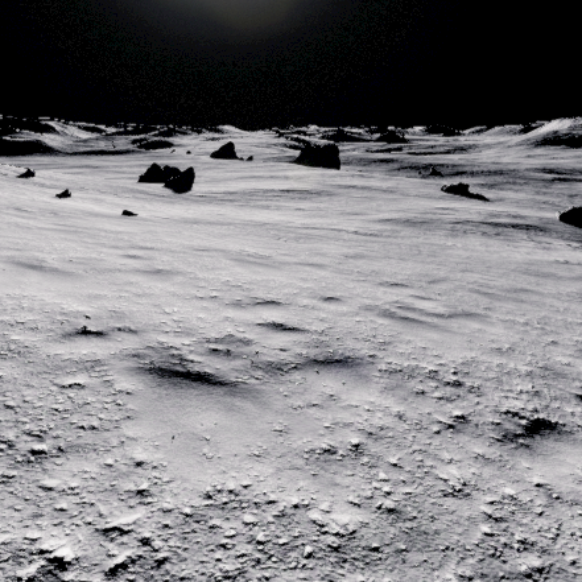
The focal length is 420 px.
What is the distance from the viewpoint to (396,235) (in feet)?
63.3

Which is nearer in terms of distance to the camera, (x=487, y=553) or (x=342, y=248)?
(x=487, y=553)

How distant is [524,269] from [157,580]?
47.4 feet

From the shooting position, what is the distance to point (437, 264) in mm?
13453

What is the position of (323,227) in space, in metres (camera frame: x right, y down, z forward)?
(1.66, -3.13, 20.24)

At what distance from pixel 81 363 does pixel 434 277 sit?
924 centimetres

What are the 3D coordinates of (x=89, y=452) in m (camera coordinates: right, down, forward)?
(-1.34, 1.06, 3.06)

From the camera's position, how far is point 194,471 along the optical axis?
3030mm

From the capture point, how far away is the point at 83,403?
11.7ft

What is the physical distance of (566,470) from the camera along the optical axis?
144 inches

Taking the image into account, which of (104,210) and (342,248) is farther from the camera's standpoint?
(104,210)

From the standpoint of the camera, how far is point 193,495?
283 centimetres

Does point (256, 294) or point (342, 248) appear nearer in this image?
point (256, 294)

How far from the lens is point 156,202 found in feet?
86.9

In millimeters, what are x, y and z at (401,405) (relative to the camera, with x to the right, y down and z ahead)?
(1140, 1151, 4322)

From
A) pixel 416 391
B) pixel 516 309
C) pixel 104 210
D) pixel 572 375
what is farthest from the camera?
pixel 104 210

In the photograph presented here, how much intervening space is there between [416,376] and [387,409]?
39.5 inches

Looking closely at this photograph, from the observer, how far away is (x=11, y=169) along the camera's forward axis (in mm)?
32908

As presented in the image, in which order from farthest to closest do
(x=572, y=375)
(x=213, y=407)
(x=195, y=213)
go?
(x=195, y=213) > (x=572, y=375) > (x=213, y=407)

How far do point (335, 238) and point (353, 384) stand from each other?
1288 centimetres

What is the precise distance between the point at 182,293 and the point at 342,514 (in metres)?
4.64

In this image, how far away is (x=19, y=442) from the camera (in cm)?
304

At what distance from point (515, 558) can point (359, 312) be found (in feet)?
15.4
